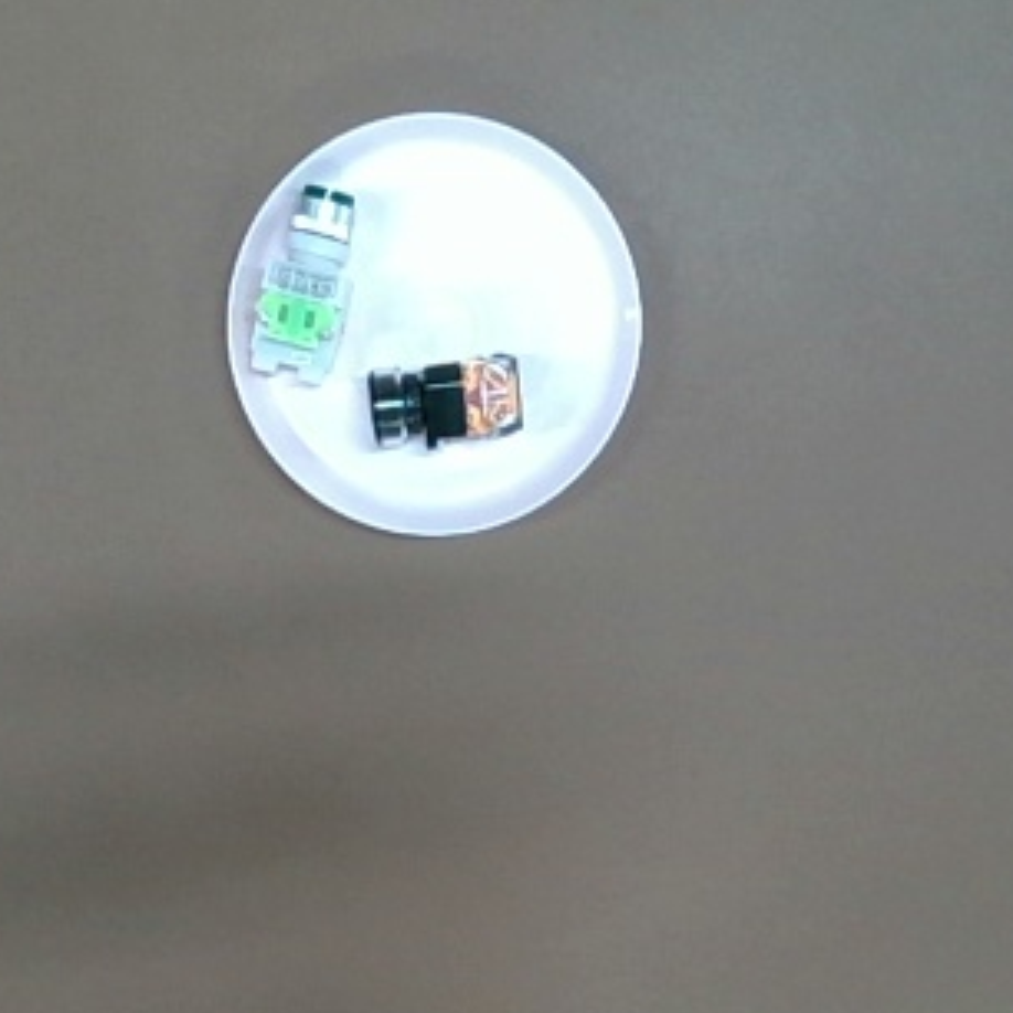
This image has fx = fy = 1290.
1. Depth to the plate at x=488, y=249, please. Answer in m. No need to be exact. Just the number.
0.58
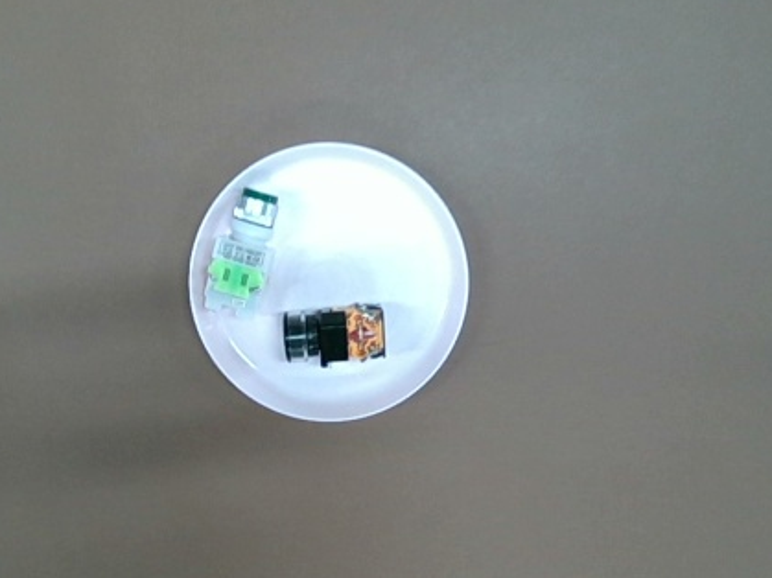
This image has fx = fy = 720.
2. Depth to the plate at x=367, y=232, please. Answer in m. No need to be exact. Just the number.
0.48
